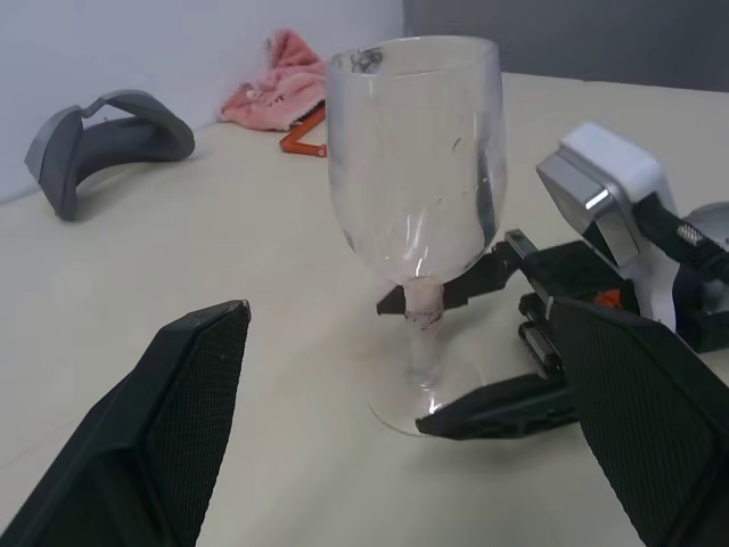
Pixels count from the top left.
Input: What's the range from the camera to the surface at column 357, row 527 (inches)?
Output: 7.7
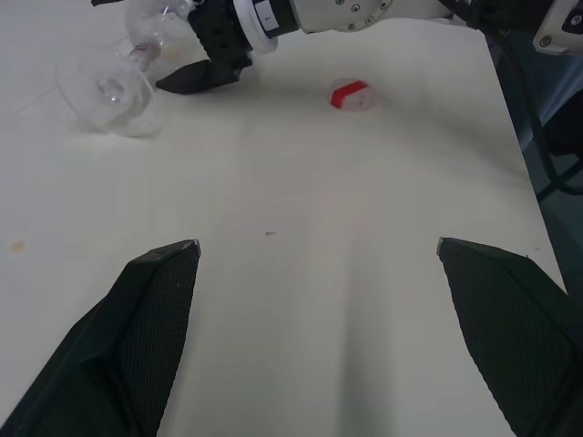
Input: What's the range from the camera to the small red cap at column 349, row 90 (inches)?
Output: 12.3
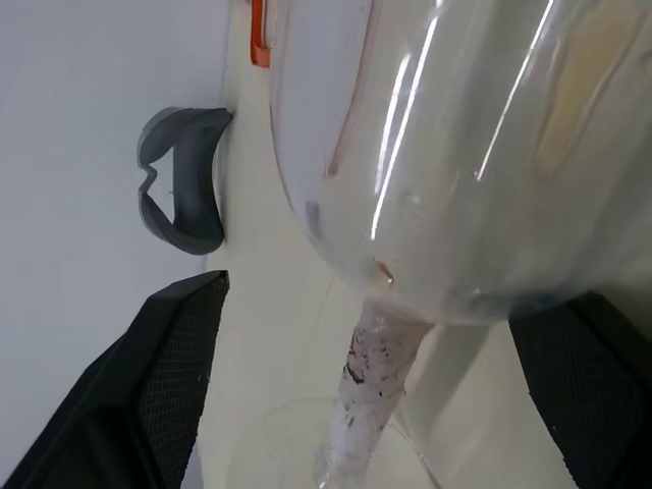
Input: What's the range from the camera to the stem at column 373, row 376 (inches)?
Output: 3.9
